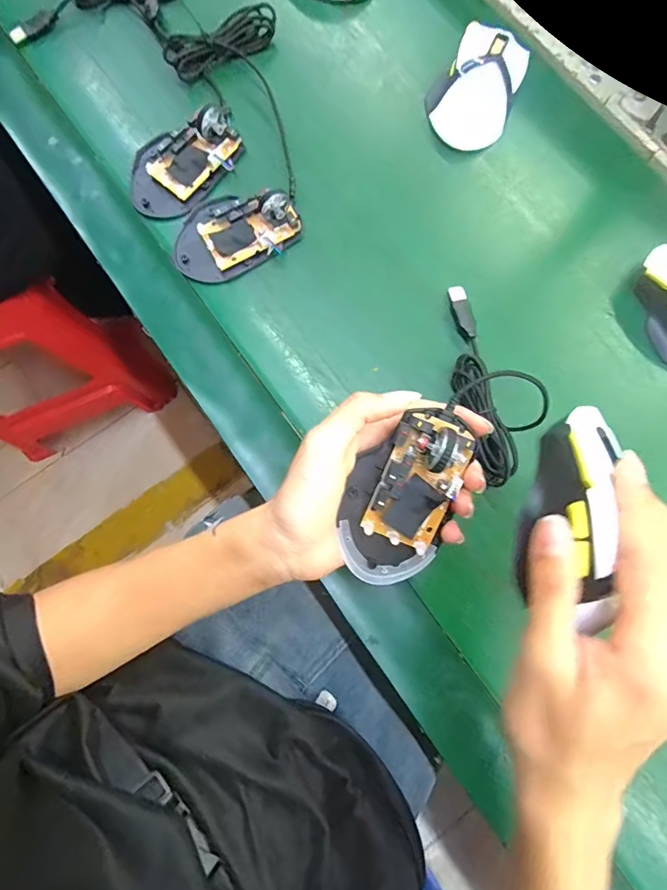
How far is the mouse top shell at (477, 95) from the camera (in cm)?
38.9
